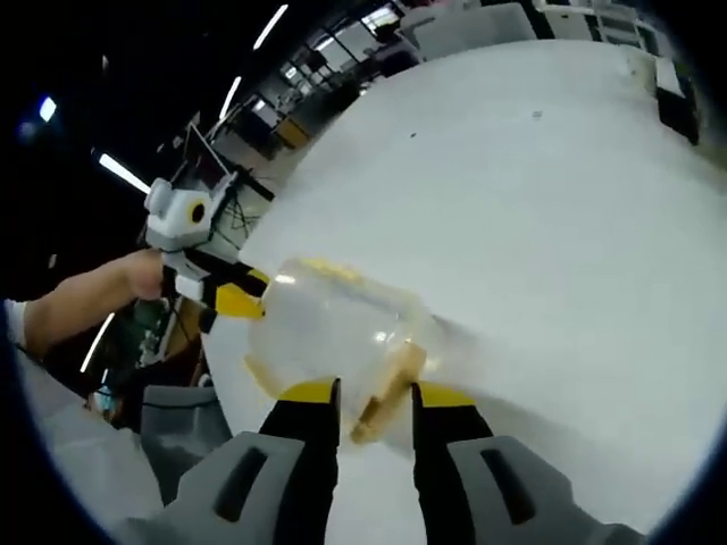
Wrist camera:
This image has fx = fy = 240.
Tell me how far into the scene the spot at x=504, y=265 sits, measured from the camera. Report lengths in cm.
17.4 cm
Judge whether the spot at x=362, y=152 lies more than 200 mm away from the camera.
yep
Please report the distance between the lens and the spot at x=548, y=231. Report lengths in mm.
160 mm
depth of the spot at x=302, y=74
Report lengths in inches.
145.8 in
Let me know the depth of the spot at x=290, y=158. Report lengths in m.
4.359 m
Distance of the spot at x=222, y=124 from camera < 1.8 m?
nope
